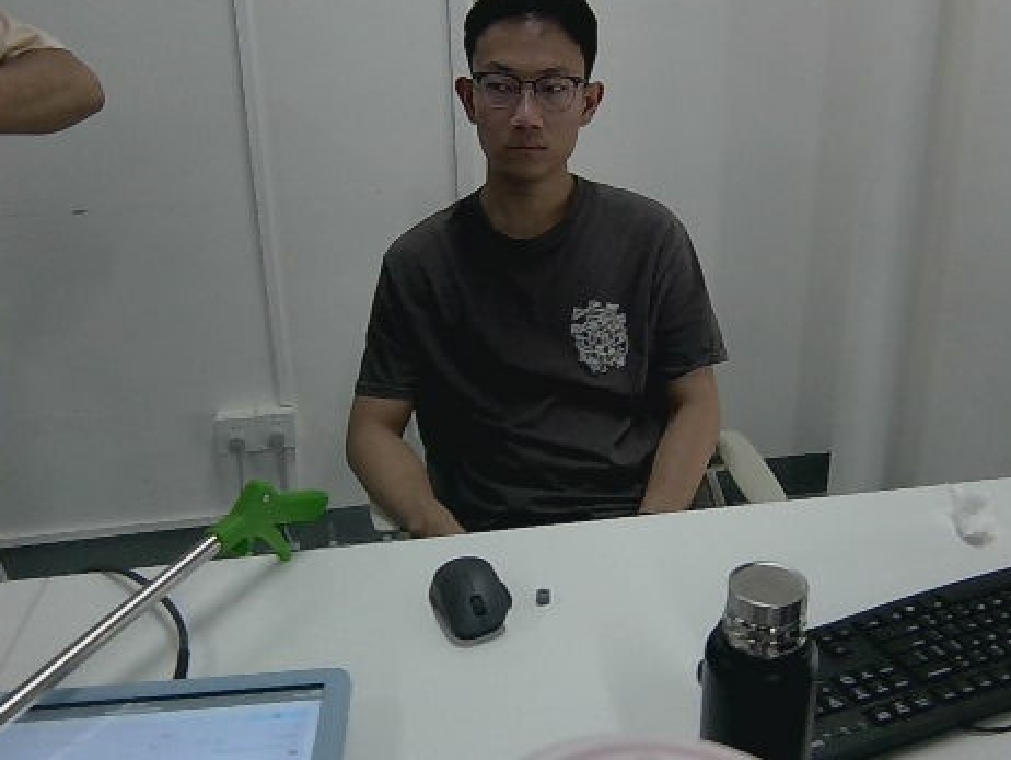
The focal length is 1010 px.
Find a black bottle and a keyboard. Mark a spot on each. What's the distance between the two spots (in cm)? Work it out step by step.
Black bottle: at (758, 653), depth ≈ 60.5 cm
Keyboard: at (933, 662), depth ≈ 85.0 cm
Gap across the image ≈ 21.4 cm
Depth gap = 85.0 - 60.5 = 24.5 cm
Total distance = √(gap across the image² + depth gap²) = √(21.4² + 24.5²) = 32.5 cm
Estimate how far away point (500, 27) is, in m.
1.320
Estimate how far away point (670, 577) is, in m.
1.007
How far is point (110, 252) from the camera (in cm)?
210.2
